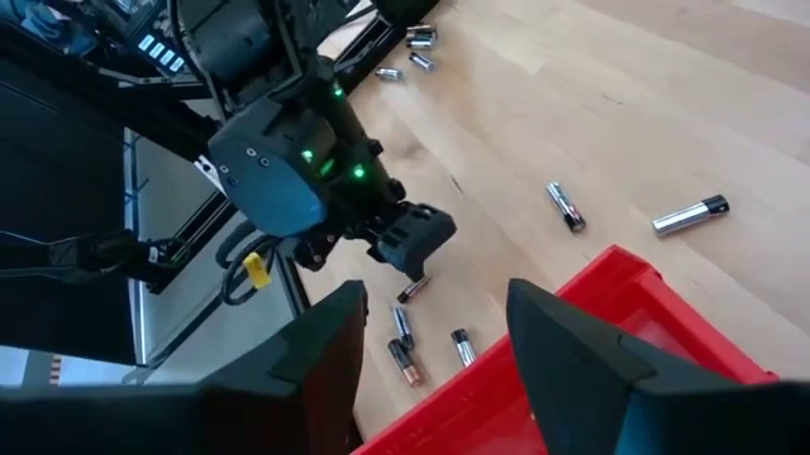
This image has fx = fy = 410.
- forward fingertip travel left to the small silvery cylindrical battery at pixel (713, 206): 0.192 metres
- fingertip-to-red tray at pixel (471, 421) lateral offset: 0.042 metres right
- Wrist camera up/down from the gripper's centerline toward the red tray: down
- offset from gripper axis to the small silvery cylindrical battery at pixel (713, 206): 0.218 metres right, then 0.038 metres down
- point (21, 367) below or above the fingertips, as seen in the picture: below
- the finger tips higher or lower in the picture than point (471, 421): higher
